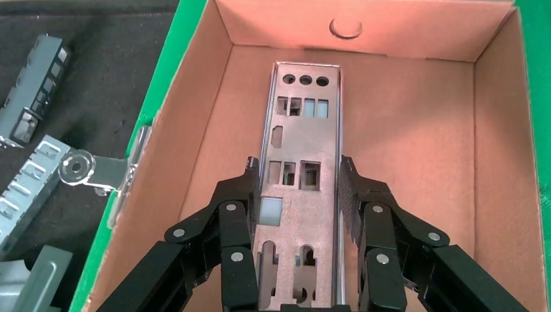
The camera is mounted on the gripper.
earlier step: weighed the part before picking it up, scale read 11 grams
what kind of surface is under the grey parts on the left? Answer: a dark, blackish surface
Give me the direct distance from the spot at (x=384, y=52) to the spot at (x=225, y=209). (in centimeters) Digits only. Answer: 16.3
Estimate the true distance between the cardboard box at pixel (x=424, y=133) and the point at pixel (x=299, y=148). (in centimeters) Digits only. Answer: 8.2
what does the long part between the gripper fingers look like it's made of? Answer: silvery metal
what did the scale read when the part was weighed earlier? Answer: the scale read 11 grams.
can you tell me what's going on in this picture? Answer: a black two-fingered gripper is holding a long metal part with cutouts over an open cardboard box, with some grey parts off to the left.
